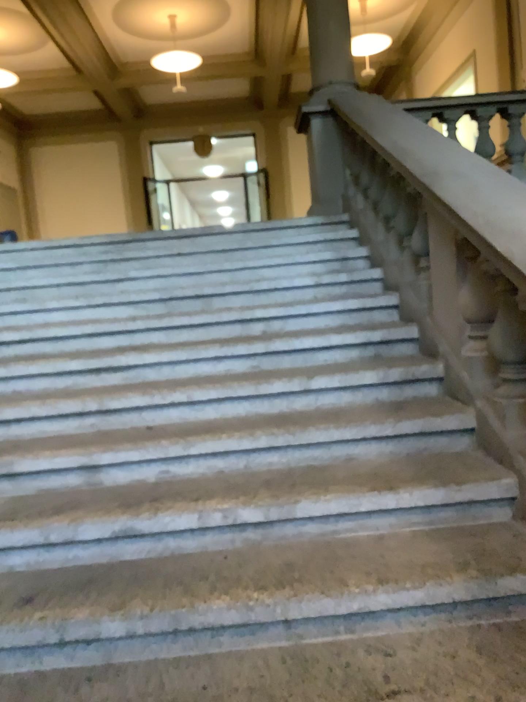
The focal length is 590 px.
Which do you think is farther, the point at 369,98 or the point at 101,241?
the point at 101,241

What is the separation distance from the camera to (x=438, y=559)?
1735mm

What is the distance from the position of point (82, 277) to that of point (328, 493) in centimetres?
253

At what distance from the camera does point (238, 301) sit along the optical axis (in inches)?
135

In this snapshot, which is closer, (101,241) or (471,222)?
(471,222)

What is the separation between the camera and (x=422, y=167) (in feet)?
8.55

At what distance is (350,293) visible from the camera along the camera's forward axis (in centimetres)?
345

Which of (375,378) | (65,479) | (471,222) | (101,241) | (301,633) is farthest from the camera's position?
(101,241)

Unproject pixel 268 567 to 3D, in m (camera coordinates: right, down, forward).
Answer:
(0.02, 0.67, 1.77)

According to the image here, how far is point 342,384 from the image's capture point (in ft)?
8.63

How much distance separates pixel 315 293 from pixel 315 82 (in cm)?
214

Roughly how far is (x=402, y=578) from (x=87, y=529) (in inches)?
39.5

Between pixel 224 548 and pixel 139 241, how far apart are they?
2.95 meters

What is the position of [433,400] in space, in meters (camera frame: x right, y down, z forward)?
(0.72, 0.24, 2.47)

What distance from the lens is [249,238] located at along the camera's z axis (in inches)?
165

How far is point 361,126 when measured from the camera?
12.0 feet

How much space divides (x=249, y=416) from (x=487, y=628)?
1.17m

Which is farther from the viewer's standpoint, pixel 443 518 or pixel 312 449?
pixel 312 449

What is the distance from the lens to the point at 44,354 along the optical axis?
3.04m

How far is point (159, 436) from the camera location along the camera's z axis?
7.84ft

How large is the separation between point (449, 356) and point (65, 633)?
1.77 metres

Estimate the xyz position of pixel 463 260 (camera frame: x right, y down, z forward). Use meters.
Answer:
(0.81, -0.33, 2.37)

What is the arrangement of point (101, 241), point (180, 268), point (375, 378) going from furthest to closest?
point (101, 241)
point (180, 268)
point (375, 378)
